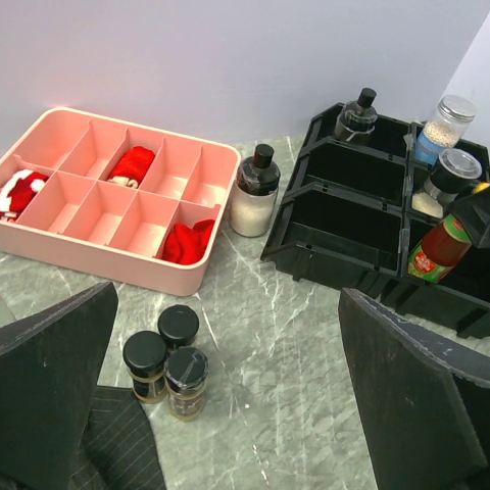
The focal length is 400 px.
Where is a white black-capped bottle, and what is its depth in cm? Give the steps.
Location: (258, 173)
Endpoints: (235, 185), (276, 195)
Size in the image = √((276 - 235)² + (195 - 185)²) = 42 px
True size ≈ 6.0 cm
Distance = focal length × true size / size in the image = 400 × 6.0 / 42 = 57.1 cm
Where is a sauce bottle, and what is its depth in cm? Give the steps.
Location: (444, 245)
Endpoints: (423, 236), (454, 266)
Size in the image = √((454 - 423)² + (266 - 236)²) = 43 px
True size ≈ 5.2 cm
Distance = focal length × true size / size in the image = 400 × 5.2 / 43 = 48.4 cm
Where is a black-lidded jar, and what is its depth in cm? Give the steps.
Location: (145, 349)
Endpoints: (128, 366), (163, 366)
Size in the image = 163 - 128 = 35 px
True size ≈ 3.2 cm
Distance = focal length × true size / size in the image = 400 × 3.2 / 35 = 36.6 cm
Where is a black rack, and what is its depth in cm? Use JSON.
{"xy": [347, 229], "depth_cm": 61.4}
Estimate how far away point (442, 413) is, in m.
0.072
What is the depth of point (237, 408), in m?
0.451
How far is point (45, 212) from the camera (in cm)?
54.5
